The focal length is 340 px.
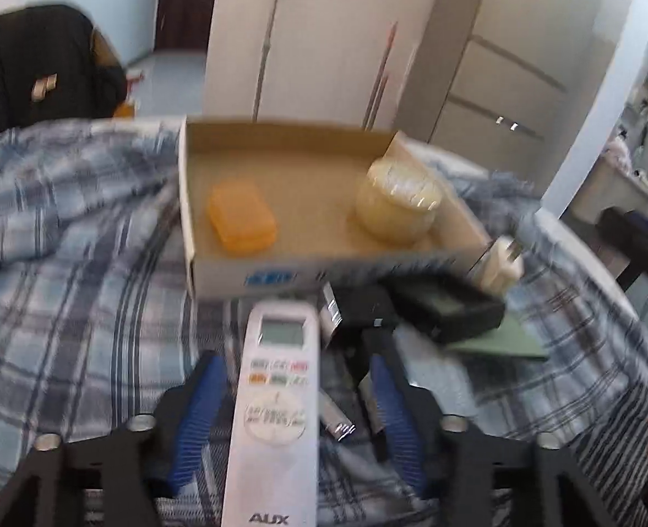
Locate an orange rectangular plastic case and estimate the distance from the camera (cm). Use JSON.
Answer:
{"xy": [241, 216], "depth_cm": 23.5}

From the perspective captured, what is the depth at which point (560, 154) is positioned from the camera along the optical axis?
1.255 m

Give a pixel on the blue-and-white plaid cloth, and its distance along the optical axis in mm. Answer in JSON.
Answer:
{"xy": [23, 316], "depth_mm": 150}

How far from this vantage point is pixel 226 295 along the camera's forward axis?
0.649ft

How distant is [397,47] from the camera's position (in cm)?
131.1

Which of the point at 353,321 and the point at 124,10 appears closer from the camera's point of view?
the point at 353,321

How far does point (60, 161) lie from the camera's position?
0.800ft

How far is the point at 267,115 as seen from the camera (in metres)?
1.492

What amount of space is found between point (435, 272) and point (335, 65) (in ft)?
4.684

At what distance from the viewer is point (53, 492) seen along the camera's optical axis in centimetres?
4.0

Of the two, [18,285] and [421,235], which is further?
[421,235]

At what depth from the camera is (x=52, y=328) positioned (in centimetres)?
15.5

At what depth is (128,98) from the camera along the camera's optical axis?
1.773m

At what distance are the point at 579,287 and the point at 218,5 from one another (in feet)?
5.183

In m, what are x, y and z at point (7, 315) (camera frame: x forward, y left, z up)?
(0.144, 0.203, -0.033)

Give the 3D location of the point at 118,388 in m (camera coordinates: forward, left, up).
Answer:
(0.143, 0.106, -0.065)

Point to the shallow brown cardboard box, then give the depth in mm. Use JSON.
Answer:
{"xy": [325, 272], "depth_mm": 212}

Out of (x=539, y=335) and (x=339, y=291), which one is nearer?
(x=339, y=291)

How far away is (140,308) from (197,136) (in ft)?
0.604

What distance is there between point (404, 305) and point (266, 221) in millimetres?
113
